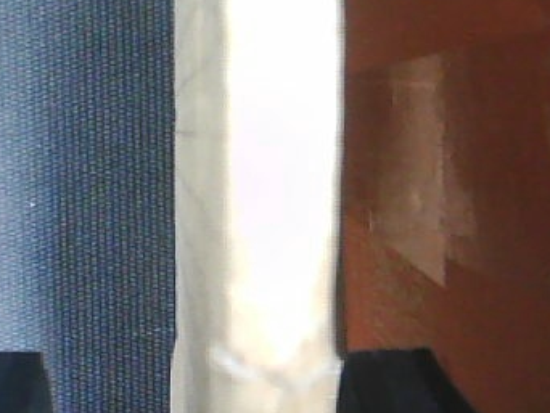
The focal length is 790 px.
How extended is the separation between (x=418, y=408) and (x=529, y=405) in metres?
0.053

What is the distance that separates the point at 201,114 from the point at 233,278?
0.021 m

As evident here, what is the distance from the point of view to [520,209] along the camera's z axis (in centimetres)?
14.4

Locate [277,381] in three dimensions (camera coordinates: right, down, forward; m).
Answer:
(0.000, 0.019, 0.088)

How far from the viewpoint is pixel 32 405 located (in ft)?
0.314

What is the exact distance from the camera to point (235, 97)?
0.286ft

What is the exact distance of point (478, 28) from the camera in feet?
0.503

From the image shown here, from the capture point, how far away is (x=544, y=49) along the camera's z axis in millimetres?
129

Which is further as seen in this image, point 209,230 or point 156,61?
point 156,61

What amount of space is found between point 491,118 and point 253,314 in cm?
8.3

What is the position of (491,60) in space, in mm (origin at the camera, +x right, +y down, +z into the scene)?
(39, -27, 149)

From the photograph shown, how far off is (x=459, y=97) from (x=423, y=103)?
0.021 metres

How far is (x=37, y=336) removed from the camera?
0.791ft

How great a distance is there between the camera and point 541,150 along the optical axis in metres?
0.135

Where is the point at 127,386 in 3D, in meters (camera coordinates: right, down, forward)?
(-0.046, 0.056, 0.245)

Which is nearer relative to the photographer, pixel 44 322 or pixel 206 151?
pixel 206 151

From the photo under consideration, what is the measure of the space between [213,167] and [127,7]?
15.7 centimetres

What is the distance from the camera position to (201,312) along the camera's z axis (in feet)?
0.308

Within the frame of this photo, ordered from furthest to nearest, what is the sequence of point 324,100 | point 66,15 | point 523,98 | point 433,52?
point 66,15
point 433,52
point 523,98
point 324,100

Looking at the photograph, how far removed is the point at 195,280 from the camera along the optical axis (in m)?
0.098

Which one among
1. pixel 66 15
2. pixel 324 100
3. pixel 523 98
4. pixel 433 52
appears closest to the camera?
pixel 324 100

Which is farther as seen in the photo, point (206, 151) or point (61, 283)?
point (61, 283)

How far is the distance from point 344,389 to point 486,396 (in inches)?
2.49
